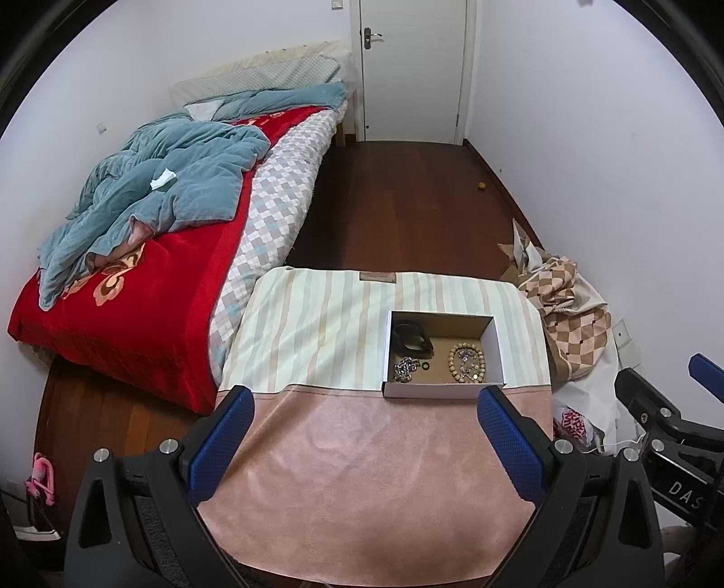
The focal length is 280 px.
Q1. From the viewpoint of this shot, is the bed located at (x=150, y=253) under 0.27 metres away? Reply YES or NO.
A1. NO

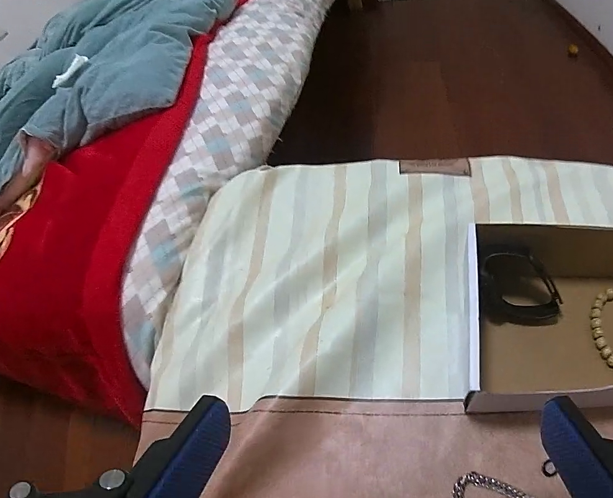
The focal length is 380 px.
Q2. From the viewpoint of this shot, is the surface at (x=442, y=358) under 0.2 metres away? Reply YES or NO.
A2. NO

